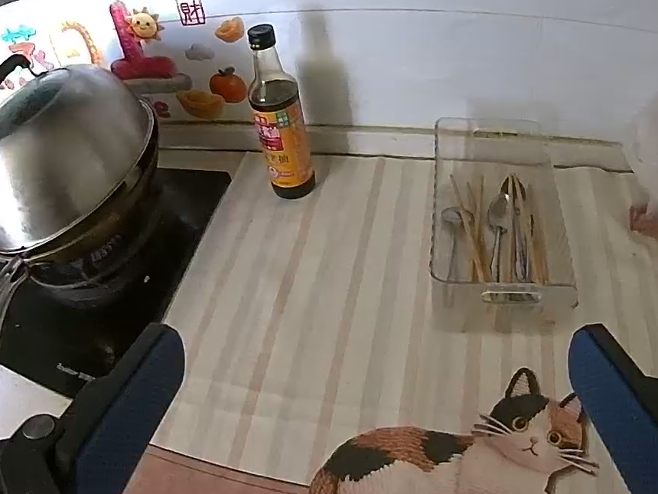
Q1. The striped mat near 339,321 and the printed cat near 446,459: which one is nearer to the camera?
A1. printed cat

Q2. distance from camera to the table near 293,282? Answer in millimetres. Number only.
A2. 553

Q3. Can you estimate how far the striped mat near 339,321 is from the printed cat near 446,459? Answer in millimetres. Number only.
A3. 196

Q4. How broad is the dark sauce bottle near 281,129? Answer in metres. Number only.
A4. 0.064

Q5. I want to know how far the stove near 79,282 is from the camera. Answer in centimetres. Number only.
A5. 49.0

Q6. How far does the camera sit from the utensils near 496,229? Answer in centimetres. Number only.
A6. 59.1

